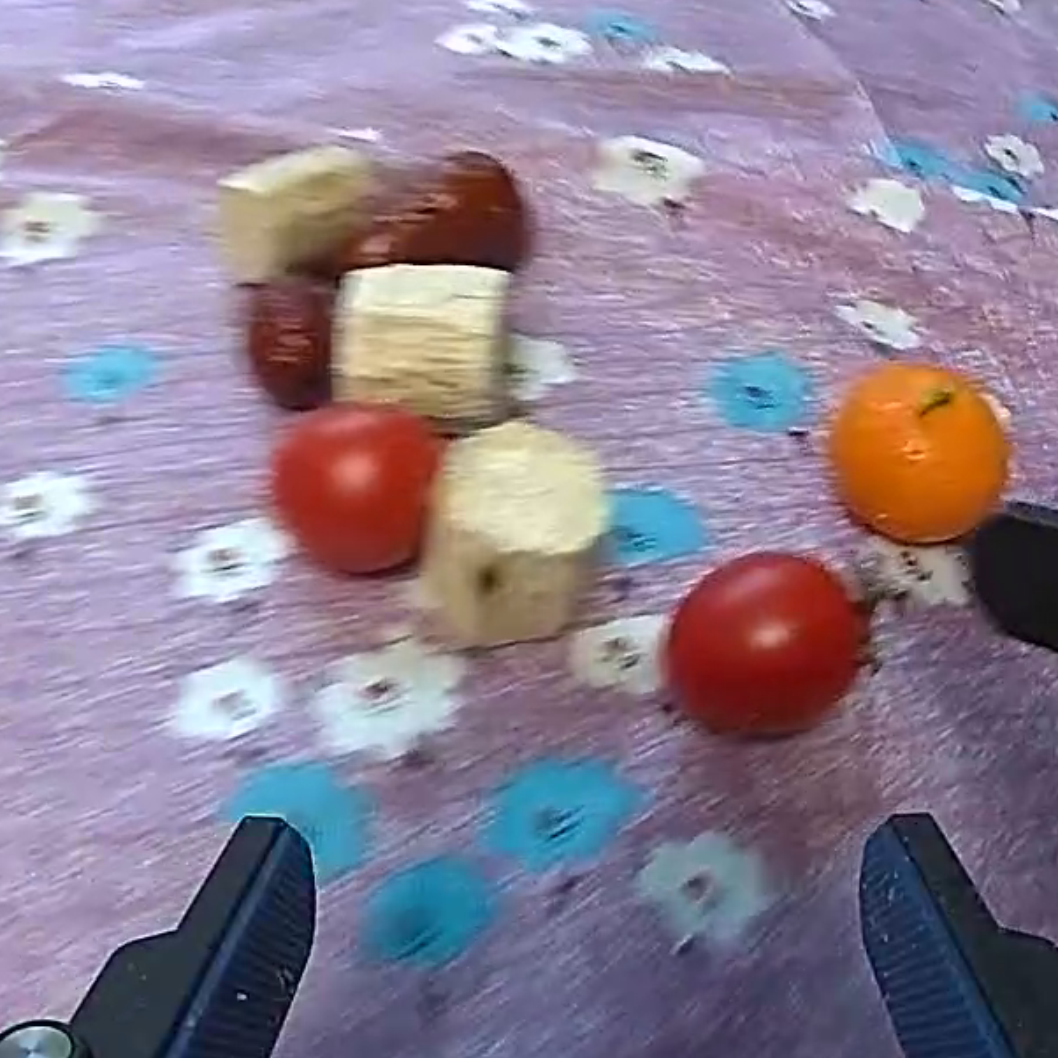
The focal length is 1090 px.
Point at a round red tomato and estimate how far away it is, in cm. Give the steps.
Position in the image: (770, 628)
Endpoints: (666, 644), (863, 644)
Span in the image = 863 - 666 = 197 px
Physical span ~ 3.2 cm
Depth = focal length * physical span / span in the image = 1090 * 3.2 / 197 = 17.7 cm
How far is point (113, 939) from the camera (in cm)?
14.9
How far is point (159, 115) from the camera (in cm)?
26.7
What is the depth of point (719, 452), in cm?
22.1
